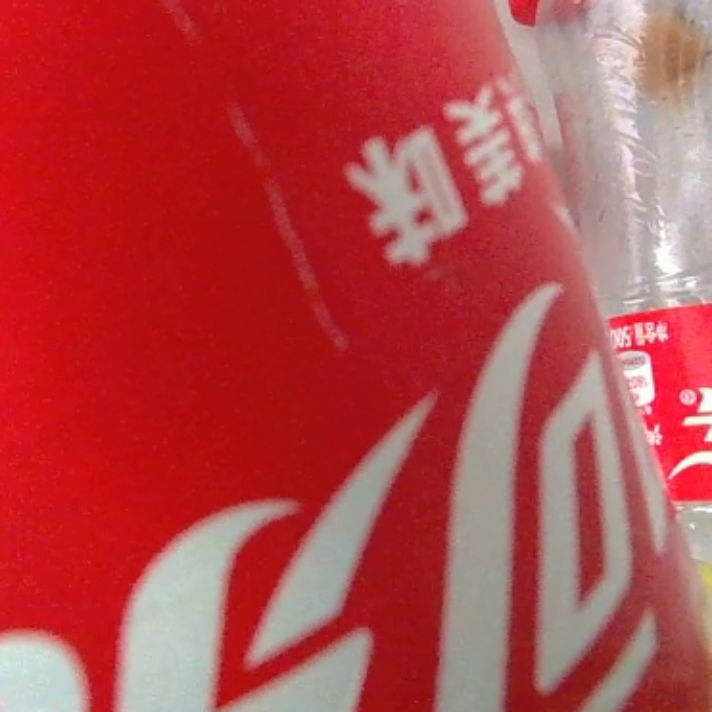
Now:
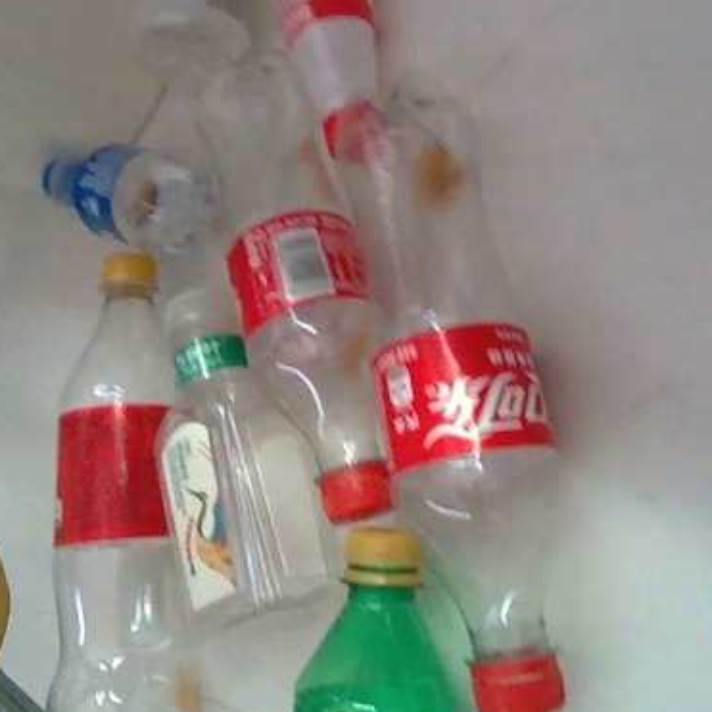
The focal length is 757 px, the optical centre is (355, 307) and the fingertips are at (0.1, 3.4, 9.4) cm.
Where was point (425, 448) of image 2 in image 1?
[674, 480]
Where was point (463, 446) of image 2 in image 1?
out of view
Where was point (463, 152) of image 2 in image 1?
out of view
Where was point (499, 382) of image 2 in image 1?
out of view
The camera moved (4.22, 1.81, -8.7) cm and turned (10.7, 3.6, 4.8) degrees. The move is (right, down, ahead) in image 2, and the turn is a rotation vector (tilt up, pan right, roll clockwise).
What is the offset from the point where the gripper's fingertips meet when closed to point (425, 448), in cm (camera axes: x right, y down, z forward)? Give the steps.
In image 1: (674, 480)
Lens distortion: small
Corrected for the turn = (674, 480) rotated by (-10.7, -3.6, -4.8) degrees = (656, 603)
Shift in x = 656 - 425 = 231 px
Pixels from centre = 656 - 355 = 301 px
Depth = (focal length * move right - pixels from centre * move ahead) / shift = (757 * 4.22 - 301 * (-8.7)) / 231 = (3194.54 - (-2618.7)) / 231 = 5813.24 / 231 = 25.2 cm
Right of the camera = (x - centre x) * depth / focal length = (425 - 355) * 25.2 / 757 = 2.3 cm
Down from the camera = (y - centre y) * depth / focal length = (448 - 307) * 25.2 / 757 = 4.7 cm
From the fingertips = (right, down, depth) - fingertips = (2.3, 4.7, 25.2) - (0.1, 3.4, 9.4) = (2.2, 1.3, 15.8) cm
Would closing now pinch that exact spot? no
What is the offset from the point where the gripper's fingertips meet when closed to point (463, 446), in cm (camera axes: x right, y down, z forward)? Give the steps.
In image 1: out of view, so can't triangulate
Depth by eye: about 24.9 cm
Right of the camera = (x - centre x) * depth / focal length = (463 - 355) * 24.9 / 757 = 3.6 cm
Down from the camera = (y - centre y) * depth / focal length = (446 - 307) * 24.9 / 757 = 4.6 cm
From the fingertips = (right, down, depth) - fingertips = (3.6, 4.6, 24.9) - (0.1, 3.4, 9.4) = (3.5, 1.2, 15.5) cm
Would closing now pinch that exact spot? no
